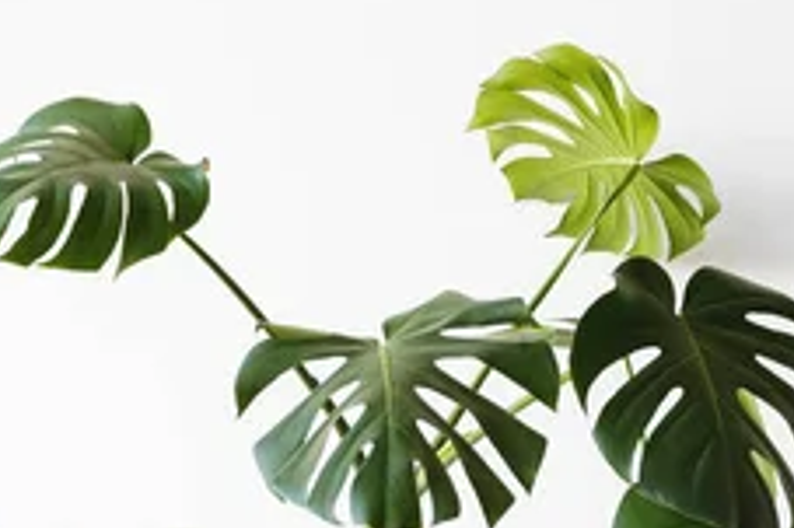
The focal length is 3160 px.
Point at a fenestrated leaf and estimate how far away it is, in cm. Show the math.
Position in the image: (403, 414)
Edge pixels: (257, 449), (557, 375)
Size in pixels = √((557 − 257)² + (449 − 375)²) = 309 px
Actual size ≈ 22.1 cm
Depth = focal length × actual size / size in pixels = 3160 × 22.1 / 309 = 226.0 cm
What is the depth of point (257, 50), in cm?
282.1
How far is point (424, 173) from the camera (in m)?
2.818
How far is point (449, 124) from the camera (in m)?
2.815
